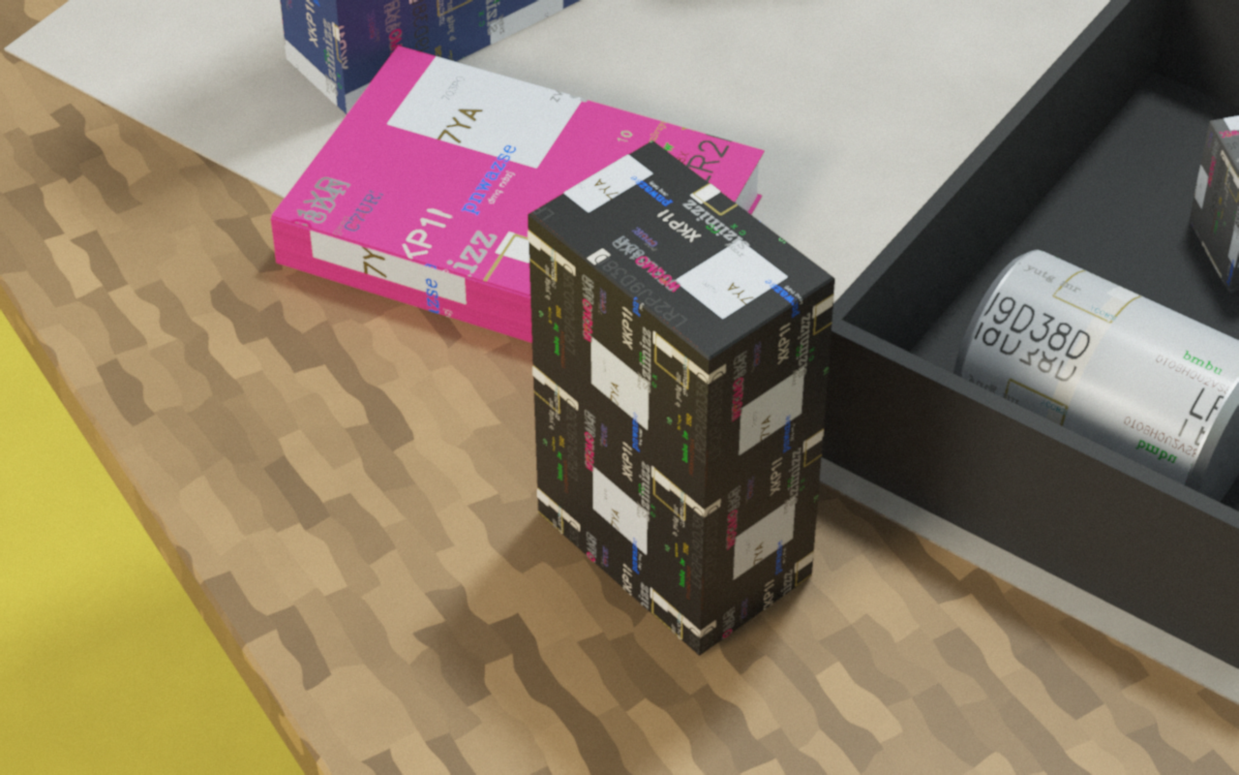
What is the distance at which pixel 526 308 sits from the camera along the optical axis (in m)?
1.16

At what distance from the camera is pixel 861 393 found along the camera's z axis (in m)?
1.09

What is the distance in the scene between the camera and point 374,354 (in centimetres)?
117.5

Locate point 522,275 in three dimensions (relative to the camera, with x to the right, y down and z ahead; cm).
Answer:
(-4.1, -4.7, 116.6)

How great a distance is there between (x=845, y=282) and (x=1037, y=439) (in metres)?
0.18

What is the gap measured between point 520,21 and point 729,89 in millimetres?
108

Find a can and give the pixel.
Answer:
(1109, 369)

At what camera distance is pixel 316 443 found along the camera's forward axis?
1140 millimetres

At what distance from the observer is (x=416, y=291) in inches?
46.66

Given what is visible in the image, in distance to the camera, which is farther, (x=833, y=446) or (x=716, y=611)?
(x=833, y=446)

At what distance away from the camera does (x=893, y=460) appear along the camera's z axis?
1105 mm

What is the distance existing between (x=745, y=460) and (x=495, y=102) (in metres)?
0.30

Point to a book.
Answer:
(466, 185)

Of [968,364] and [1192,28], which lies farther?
[1192,28]

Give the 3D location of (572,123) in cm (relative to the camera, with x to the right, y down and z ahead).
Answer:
(-2.1, -11.8, 123.2)

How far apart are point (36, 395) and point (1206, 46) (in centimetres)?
110.4

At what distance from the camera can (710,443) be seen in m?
0.97

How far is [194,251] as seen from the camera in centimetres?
121.8

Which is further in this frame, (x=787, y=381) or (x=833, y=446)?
(x=833, y=446)
